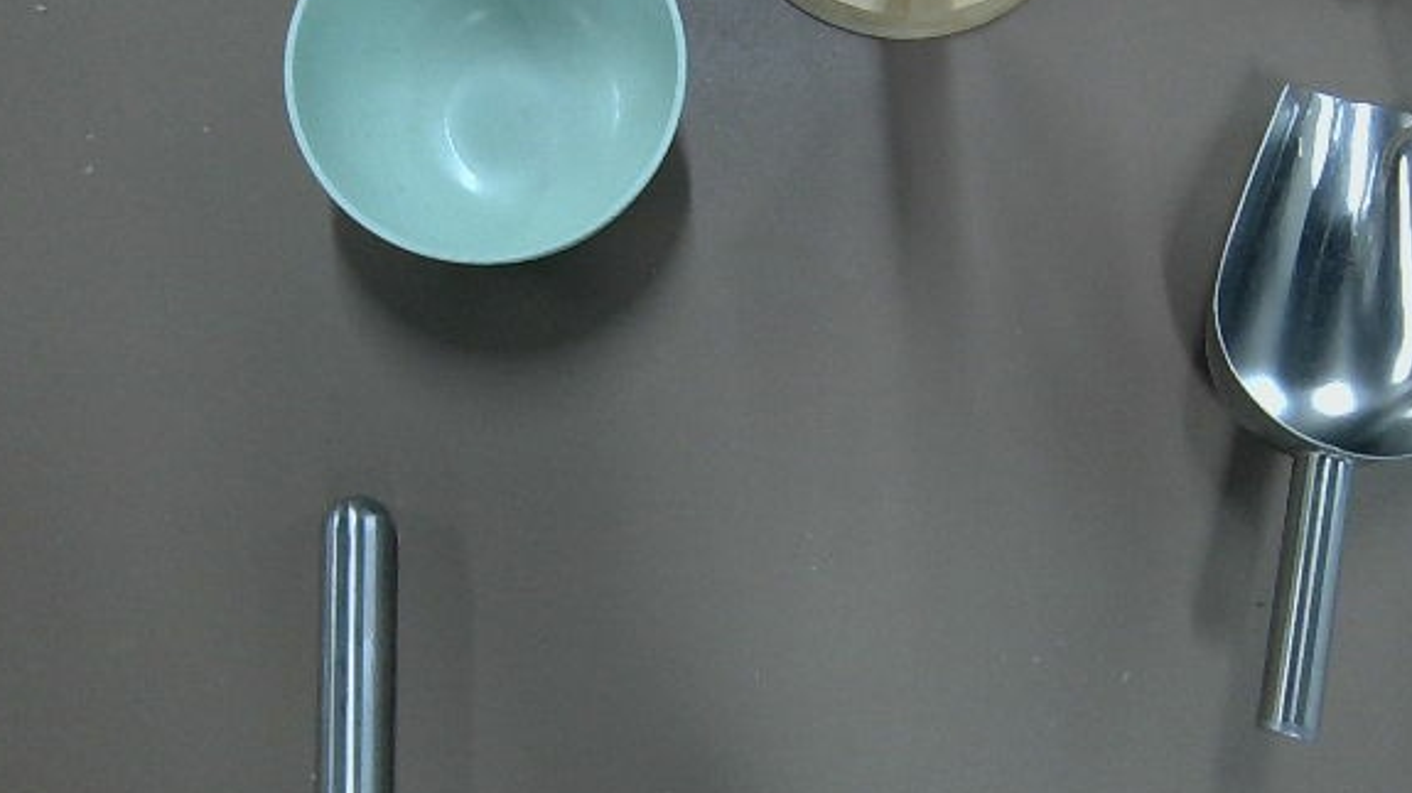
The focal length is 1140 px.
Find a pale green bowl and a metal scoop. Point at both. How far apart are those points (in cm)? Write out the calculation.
Pale green bowl: at (489, 60), depth ≈ 43.0 cm
Metal scoop: at (1351, 300), depth ≈ 40.8 cm
Gap across the image ≈ 32.8 cm
Depth gap = 43.0 - 40.8 = 2.2 cm
Total distance = sqrt(gap across the image^2 + depth gap^2) = sqrt(32.8^2 + 2.2^2) = 32.9 cm
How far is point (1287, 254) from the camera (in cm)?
41.2
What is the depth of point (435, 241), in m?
0.394
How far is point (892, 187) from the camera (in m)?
0.435
